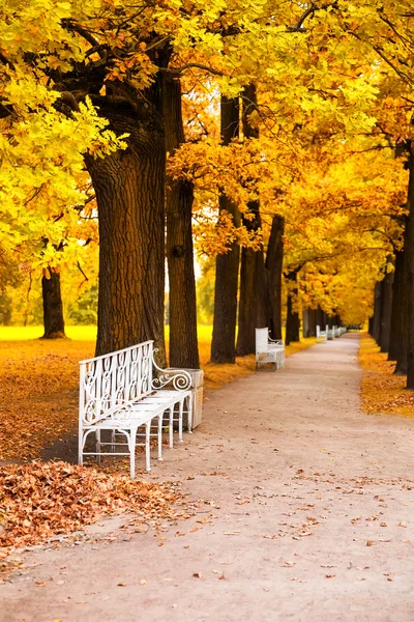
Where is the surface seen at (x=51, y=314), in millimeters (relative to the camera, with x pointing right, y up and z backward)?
(-6470, -150, -39562)

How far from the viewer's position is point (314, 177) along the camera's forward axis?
26609 millimetres

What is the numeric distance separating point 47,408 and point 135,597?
10353mm

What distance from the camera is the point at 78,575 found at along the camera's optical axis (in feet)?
20.0

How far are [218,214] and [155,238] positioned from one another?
12395 millimetres

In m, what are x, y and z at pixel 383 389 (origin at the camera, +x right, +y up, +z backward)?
(3.93, -1.74, -21.19)

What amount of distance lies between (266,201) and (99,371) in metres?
18.8

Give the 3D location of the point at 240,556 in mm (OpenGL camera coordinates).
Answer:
(231, -1684, -6555)

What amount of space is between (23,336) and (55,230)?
127ft

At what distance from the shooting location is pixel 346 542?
23.1 ft

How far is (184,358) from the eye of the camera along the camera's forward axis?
19.2 m

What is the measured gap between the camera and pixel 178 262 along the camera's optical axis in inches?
734

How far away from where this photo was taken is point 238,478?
9.73 m

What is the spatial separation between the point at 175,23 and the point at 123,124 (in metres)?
2.53

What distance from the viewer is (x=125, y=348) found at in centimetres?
1196

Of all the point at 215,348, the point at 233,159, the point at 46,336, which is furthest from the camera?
the point at 46,336

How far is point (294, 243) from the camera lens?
41.7 m

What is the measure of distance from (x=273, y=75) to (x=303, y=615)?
279 inches

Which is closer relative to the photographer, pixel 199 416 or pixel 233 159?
pixel 199 416

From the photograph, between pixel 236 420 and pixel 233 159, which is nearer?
pixel 236 420

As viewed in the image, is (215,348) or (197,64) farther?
(215,348)

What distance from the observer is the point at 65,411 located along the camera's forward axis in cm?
1554

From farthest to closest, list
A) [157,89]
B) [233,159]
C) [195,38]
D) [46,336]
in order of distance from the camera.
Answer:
[46,336]
[233,159]
[157,89]
[195,38]
